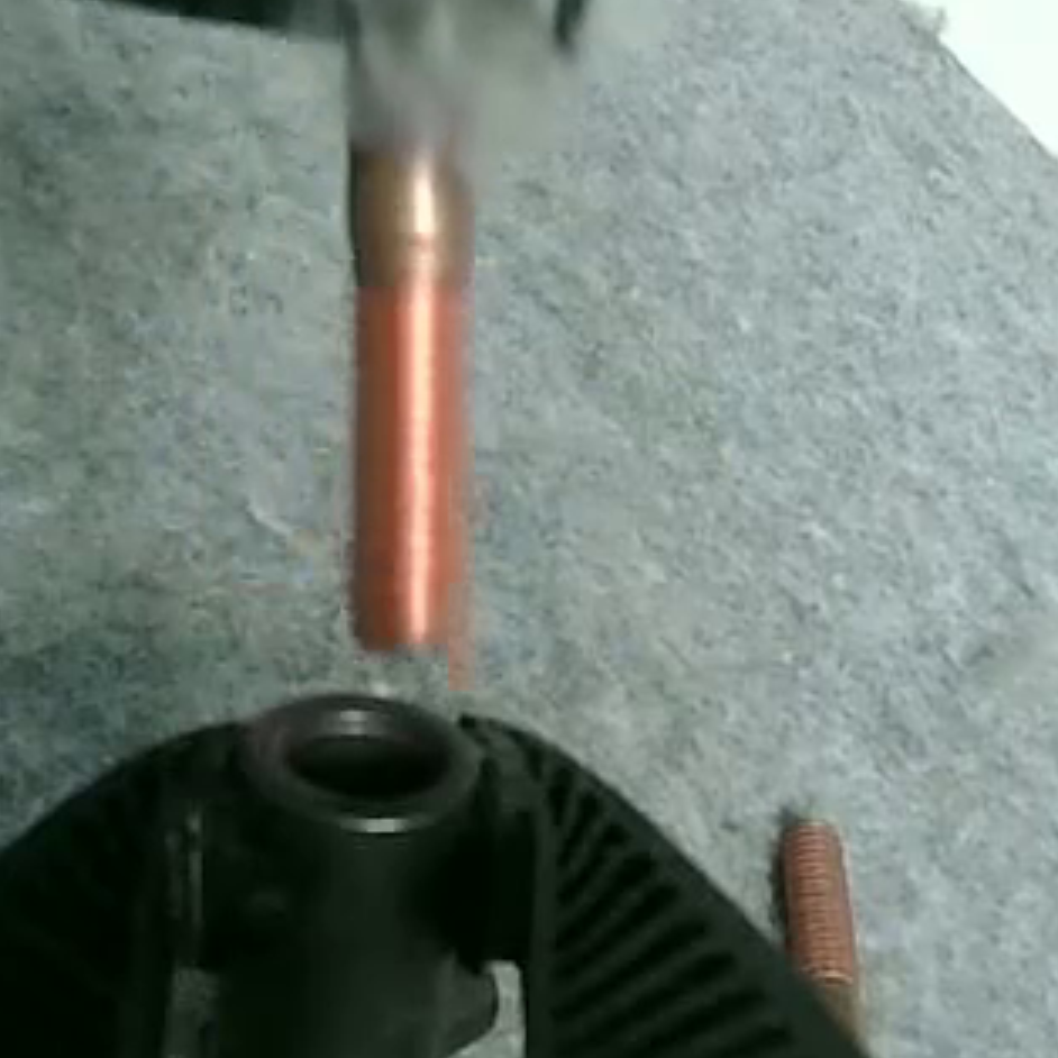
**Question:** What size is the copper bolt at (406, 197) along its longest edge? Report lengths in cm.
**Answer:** 3 cm.

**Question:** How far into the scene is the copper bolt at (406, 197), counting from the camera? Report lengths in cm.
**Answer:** 10 cm.

